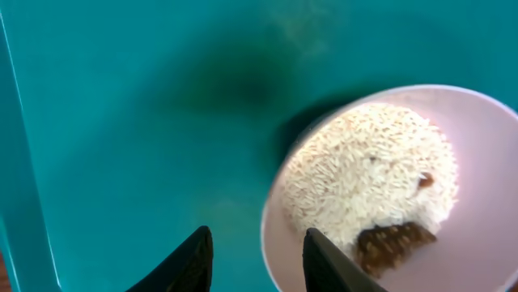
Ignoring sideways offset, the teal tray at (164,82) is ahead of the fingertips along the gripper's axis by 7.2 centimetres.
The TCP, moving up or down in the tool frame to center on the teal tray, needs to go 4.3 centimetres up.
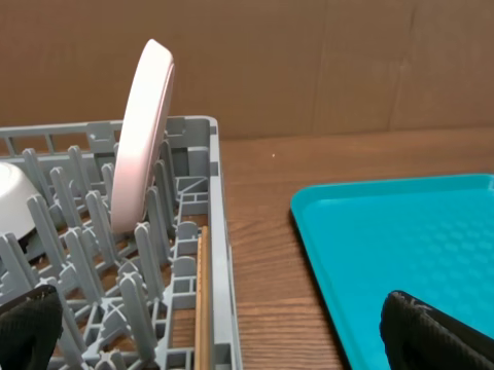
Ignoring sideways offset, the teal tray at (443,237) is ahead of the fingertips along the gripper's axis by 22.3 centimetres.
The TCP, moving up or down in the tool frame to center on the wooden stick, needs to go 12.7 centimetres down.
